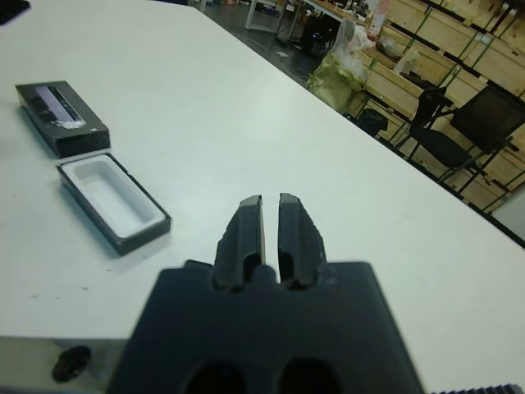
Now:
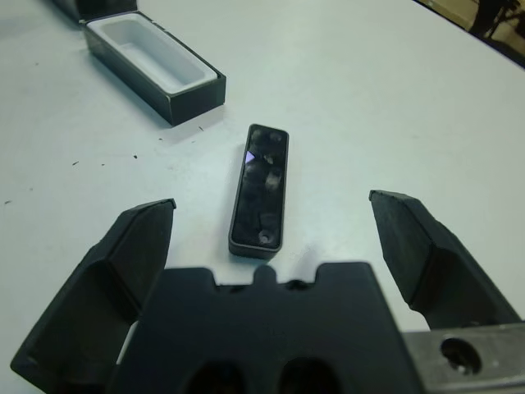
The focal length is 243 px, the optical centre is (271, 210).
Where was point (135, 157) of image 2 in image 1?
[85, 289]
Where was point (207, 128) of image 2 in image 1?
[152, 256]
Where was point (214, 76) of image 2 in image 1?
[162, 218]
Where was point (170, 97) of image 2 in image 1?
[120, 241]
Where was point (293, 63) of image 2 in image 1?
[235, 187]
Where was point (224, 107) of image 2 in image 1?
[169, 235]
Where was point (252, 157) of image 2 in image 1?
hidden
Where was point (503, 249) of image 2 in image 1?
hidden
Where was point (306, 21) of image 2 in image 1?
[253, 145]
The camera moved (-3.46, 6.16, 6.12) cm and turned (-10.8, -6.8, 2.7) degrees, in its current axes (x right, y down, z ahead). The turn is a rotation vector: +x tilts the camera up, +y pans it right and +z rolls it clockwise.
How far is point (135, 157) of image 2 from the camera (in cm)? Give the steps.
Match in image 1: (85, 289)
Lens distortion: small
Corrected for the turn = (85, 289) rotated by (10.8, 6.8, -2.7) degrees = (136, 244)
Disparity in y = 244 - 157 = 87 px
Pixels from centre = 244 - 210 = 34 px
Depth = (focal length * move down - pixels from centre * move ahead) / disparity = (243 * 6.16 - 34 * 6.12) / 87 = (1496.88 - 208.08) / 87 = 1288.8 / 87 = 14.8 cm
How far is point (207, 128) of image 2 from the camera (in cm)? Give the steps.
Match in image 1: (152, 256)
Lens distortion: small
Corrected for the turn = (152, 256) rotated by (10.8, 6.8, -2.7) degrees = (189, 213)
Disparity in y = 213 - 128 = 85 px
Pixels from centre = 213 - 210 = 3 px
Depth = (focal length * move down - pixels from centre * move ahead) / disparity = (243 * 6.16 - 3 * 6.12) / 85 = (1496.88 - 18.36) / 85 = 1478.52 / 85 = 17.4 cm
